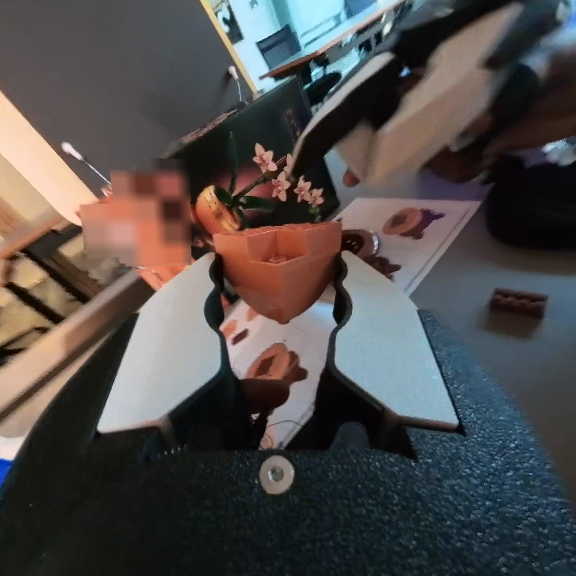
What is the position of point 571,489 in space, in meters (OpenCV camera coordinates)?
(0.141, 0.100, 0.157)

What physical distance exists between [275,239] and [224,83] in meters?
0.42

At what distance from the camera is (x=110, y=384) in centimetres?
6.9

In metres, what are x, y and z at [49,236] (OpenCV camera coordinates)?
(-1.219, -0.269, 1.400)

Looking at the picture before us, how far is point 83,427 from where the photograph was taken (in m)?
0.06

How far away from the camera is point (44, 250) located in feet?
4.63

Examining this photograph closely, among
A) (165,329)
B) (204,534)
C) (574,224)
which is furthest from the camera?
(574,224)

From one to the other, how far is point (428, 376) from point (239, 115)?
0.34 m

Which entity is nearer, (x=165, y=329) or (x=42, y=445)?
(x=42, y=445)

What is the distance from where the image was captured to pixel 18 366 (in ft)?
1.73

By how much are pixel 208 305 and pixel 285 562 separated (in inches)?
2.65

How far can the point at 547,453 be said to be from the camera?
0.558ft

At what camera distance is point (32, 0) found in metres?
0.30

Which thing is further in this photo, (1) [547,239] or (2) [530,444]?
(1) [547,239]

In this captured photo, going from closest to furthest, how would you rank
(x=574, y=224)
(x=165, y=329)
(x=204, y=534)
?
(x=204, y=534)
(x=165, y=329)
(x=574, y=224)

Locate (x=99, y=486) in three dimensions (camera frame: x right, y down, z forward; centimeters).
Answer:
(-3.4, 3.5, 5.2)

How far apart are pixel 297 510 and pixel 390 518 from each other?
1.4 centimetres

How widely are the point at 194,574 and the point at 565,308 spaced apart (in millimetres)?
277

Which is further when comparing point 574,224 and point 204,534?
point 574,224

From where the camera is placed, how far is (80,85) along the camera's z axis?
328 millimetres

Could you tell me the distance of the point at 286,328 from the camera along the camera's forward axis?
31.1 cm

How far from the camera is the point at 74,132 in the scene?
33.1 cm

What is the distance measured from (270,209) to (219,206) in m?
0.07
